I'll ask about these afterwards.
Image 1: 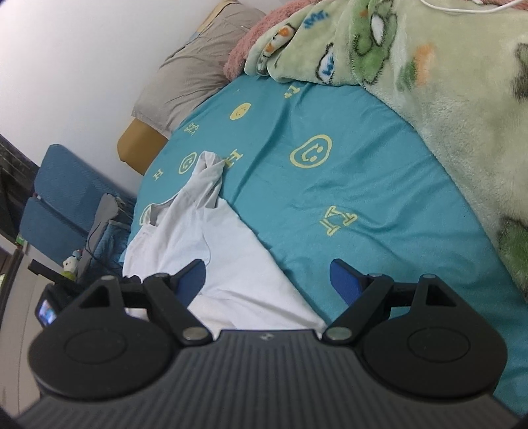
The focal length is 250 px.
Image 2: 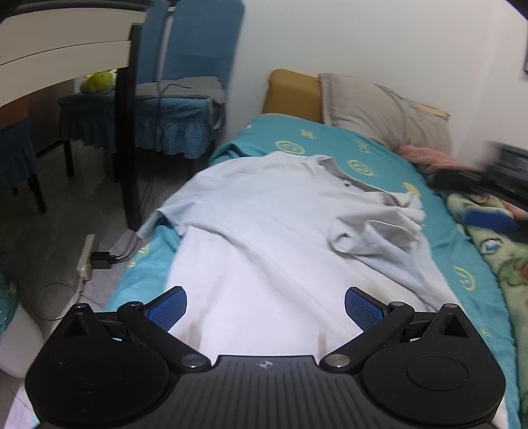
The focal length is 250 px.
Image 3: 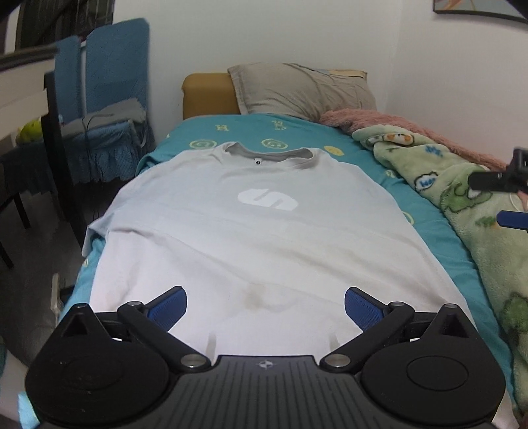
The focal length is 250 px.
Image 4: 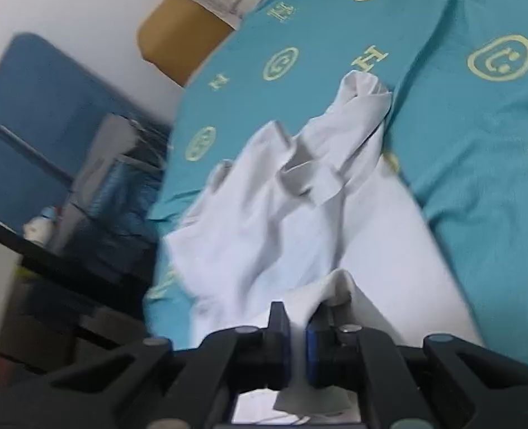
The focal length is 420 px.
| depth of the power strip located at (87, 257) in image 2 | 622 mm |
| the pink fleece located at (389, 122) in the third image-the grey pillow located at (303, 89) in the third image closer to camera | The pink fleece |
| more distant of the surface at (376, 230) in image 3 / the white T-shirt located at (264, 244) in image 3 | The surface at (376, 230) in image 3 |
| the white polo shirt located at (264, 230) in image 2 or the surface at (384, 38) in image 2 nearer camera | The white polo shirt located at (264, 230) in image 2 |
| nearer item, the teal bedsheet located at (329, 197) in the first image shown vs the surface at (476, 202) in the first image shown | The surface at (476, 202) in the first image shown |
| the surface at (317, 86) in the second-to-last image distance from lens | 924 mm |
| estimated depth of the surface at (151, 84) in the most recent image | 1309 mm |
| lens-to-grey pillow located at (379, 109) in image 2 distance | 836 mm |
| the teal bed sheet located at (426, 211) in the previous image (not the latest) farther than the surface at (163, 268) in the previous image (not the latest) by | 233 mm |
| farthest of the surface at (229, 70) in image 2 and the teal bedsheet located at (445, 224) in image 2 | The surface at (229, 70) in image 2 |
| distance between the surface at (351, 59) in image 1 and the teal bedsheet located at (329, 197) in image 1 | 234 mm |
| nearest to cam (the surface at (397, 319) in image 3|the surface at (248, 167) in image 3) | The surface at (397, 319) in image 3 |
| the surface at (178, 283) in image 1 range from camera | 94 mm |
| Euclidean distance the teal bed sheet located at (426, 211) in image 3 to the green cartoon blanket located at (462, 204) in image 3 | 98 mm |
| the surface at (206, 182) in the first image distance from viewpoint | 448 mm |
